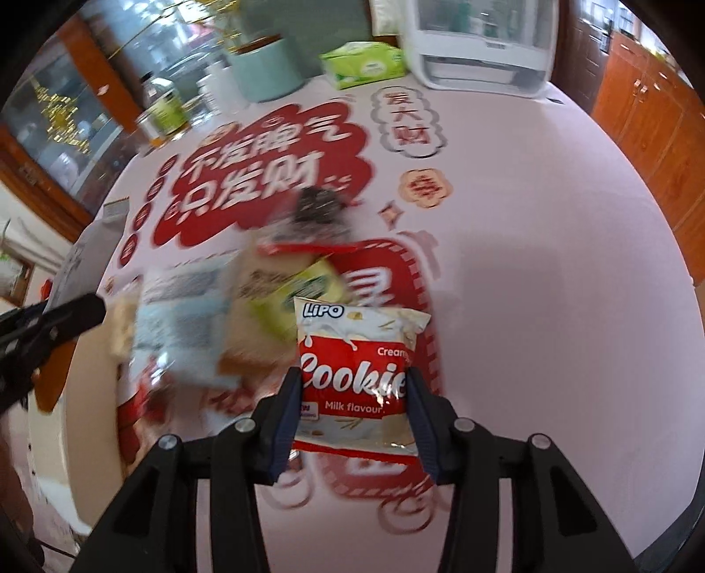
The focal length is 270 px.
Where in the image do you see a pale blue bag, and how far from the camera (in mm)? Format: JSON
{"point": [180, 326], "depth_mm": 205}
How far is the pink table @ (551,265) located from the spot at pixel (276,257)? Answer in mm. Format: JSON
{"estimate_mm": 245}
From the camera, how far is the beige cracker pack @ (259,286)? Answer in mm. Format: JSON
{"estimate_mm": 204}
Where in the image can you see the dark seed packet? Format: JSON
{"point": [318, 211]}
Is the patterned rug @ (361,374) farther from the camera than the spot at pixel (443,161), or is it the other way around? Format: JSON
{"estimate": null}
